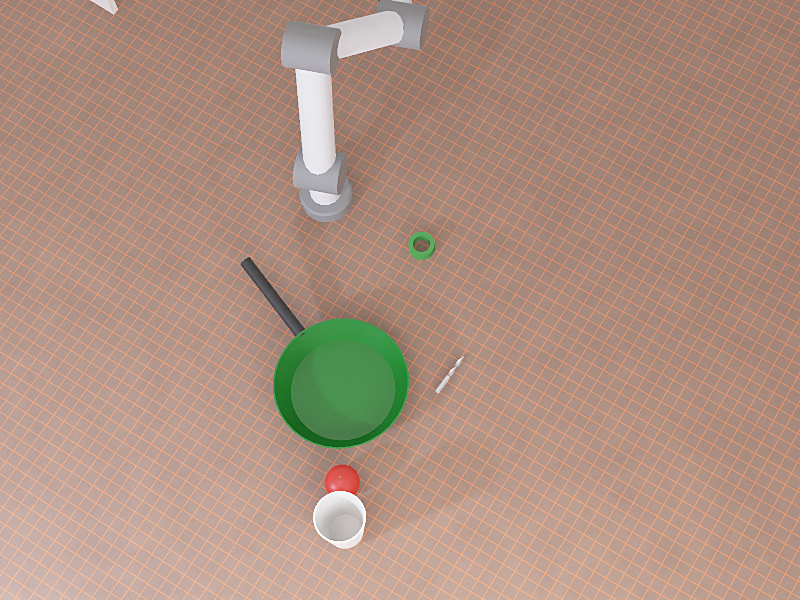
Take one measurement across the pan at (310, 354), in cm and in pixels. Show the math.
Real size ≈ 19.2 cm
Edge pixels: (279, 413), (330, 319)
Size in pixels = √((330 − 279)² + (413 − 319)²) = 107 px
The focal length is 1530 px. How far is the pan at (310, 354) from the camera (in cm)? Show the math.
Distance = focal length × real size / size in pixels = 1530 × 19.2 / 107 = 274.5 cm
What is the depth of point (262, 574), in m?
2.611
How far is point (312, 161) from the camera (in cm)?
268.2
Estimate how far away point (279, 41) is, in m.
2.984
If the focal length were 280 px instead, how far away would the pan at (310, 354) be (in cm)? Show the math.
Distance = focal length × real size / size in pixels = 280 × 19.2 / 107 = 50.2 cm
